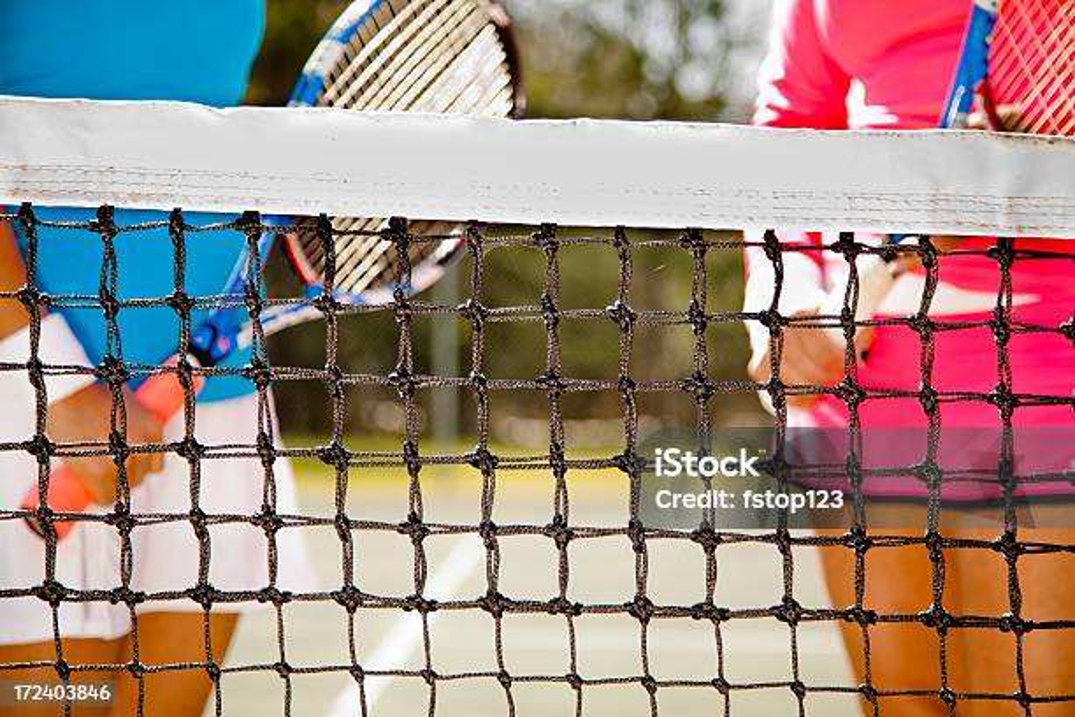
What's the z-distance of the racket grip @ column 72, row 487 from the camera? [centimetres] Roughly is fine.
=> about 190 cm
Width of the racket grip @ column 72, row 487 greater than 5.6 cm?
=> no
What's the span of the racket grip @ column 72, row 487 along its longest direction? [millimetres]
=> about 180 mm
